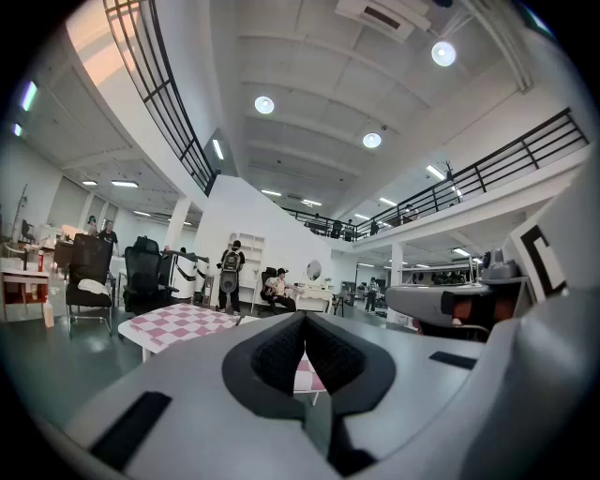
Prompt: Let me know the depth of the spot at pixel (423, 181). [m] Tell me briefly.
Response: Approximately 4.70m.

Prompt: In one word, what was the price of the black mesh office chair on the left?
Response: Unknown

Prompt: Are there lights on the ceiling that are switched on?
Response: Yes, several are on.

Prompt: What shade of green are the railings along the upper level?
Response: The railings along the upper level are black, not green.

